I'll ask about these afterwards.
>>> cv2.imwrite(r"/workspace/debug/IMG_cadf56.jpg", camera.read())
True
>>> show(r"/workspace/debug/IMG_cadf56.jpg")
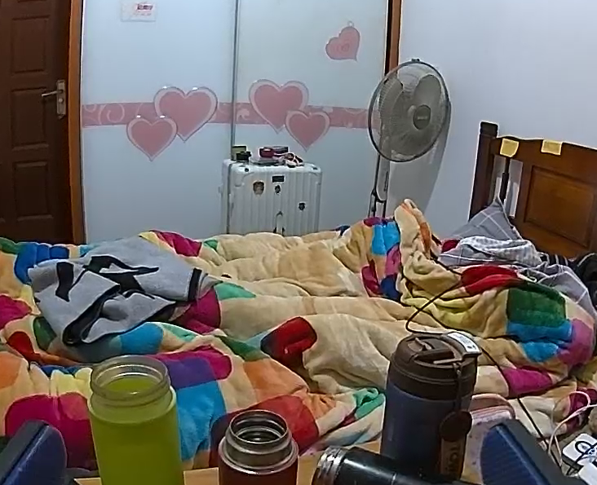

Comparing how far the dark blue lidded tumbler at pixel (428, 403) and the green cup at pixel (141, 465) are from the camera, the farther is the dark blue lidded tumbler.
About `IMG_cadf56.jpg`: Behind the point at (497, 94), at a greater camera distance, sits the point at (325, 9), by 0.50 m.
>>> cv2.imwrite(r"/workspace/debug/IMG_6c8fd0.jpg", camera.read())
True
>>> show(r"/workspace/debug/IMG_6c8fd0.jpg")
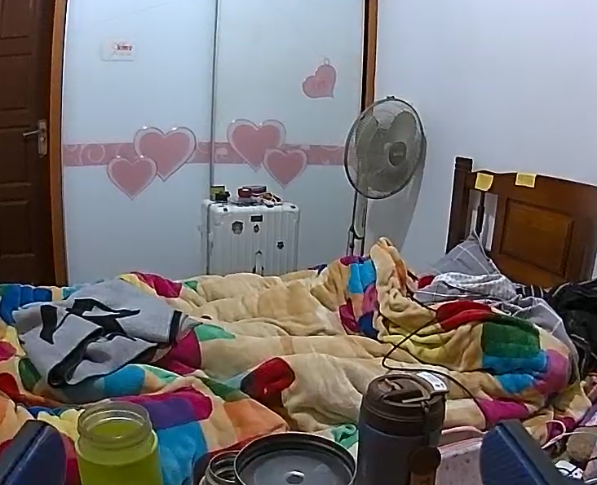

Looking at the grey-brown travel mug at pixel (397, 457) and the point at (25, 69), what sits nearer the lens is the grey-brown travel mug at pixel (397, 457).
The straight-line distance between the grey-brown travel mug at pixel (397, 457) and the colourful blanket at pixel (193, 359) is 0.59 m.
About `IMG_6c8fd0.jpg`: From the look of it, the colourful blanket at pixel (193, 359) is 0.94 m from the camera.
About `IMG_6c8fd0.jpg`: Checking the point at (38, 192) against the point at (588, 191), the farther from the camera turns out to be the point at (38, 192).
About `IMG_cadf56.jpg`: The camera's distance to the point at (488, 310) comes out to 0.95 m.
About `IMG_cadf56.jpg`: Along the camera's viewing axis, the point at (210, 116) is 2.29 m out.
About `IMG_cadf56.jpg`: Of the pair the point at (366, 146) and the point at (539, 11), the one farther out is the point at (366, 146).
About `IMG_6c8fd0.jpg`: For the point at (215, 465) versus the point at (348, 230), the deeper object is the point at (348, 230).
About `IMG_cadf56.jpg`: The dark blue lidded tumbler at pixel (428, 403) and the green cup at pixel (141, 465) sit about 0.25 m from each other.
